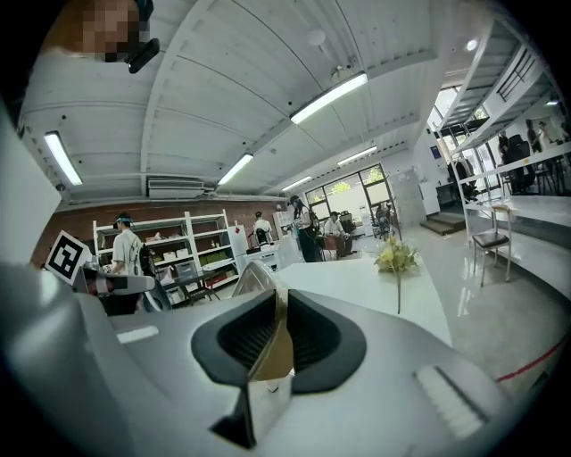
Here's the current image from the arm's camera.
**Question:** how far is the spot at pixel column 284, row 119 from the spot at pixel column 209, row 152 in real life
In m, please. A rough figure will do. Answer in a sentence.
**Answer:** It's about 1.5 metres.

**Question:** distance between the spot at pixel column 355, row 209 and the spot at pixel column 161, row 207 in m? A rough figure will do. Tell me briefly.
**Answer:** Around 5.7 metres.

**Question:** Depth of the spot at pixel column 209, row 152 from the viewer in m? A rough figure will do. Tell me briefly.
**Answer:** Roughly 2.2 metres.

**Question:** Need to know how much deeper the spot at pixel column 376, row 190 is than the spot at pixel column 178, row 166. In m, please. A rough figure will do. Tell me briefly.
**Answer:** by 1.6 metres

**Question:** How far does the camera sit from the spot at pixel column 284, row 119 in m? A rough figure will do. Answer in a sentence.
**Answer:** The spot at pixel column 284, row 119 sits about 2.0 metres away.

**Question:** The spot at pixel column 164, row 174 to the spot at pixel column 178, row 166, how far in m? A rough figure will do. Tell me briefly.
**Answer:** About 0.3 metres.

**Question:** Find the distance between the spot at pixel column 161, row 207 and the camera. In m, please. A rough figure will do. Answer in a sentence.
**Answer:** It's 2.7 metres away.

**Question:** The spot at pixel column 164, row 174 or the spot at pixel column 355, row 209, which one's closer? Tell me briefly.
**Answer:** Should be the spot at pixel column 164, row 174.

